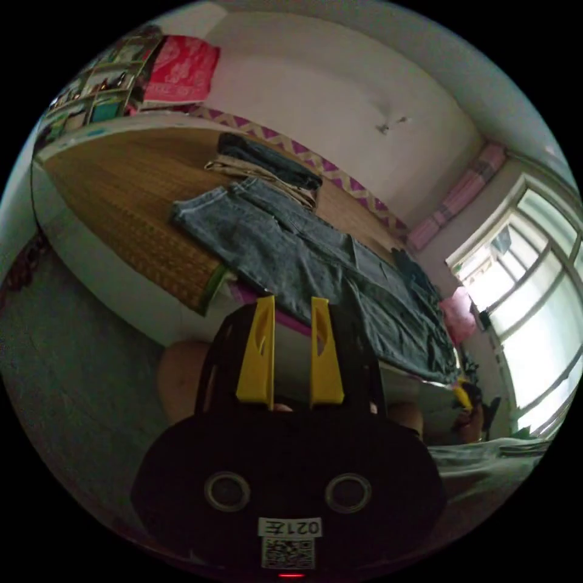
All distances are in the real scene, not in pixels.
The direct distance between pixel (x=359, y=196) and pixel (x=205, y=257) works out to 2635 mm.
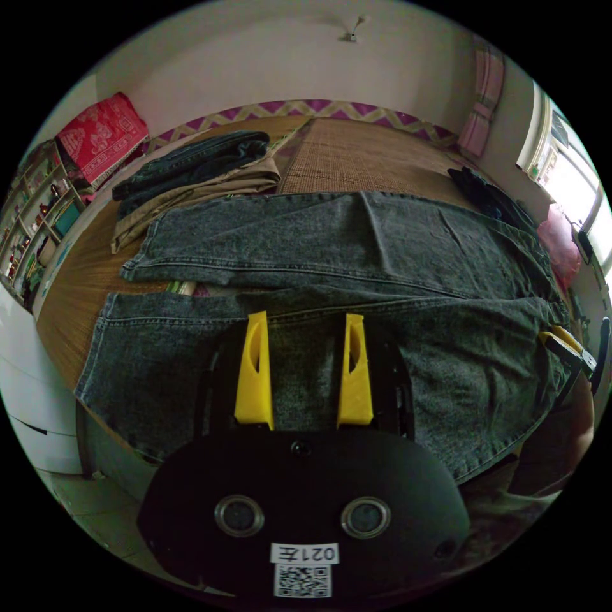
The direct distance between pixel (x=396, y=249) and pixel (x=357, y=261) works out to 84 mm.
